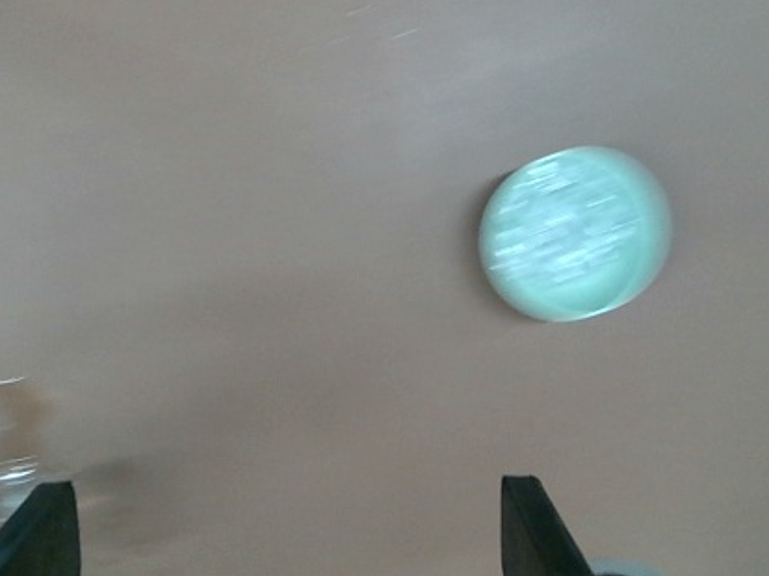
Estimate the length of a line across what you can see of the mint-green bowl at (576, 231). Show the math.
Actual size ≈ 13.4 cm
Opposite edges: (549, 157), (601, 312)
Size in pixels = sqrt((601 - 549)^2 + (312 - 157)^2) = 163 px
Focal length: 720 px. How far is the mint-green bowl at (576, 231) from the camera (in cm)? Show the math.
Distance from the camera = focal length * actual size / size in pixels = 720 * 13.4 / 163 = 59.2 cm
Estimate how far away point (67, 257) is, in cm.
63.1
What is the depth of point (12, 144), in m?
0.625
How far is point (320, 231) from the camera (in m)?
0.627
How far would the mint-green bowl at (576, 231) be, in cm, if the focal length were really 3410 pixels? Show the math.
Distance from the camera = focal length * actual size / size in pixels = 3410 * 13.4 / 163 = 280.3 cm
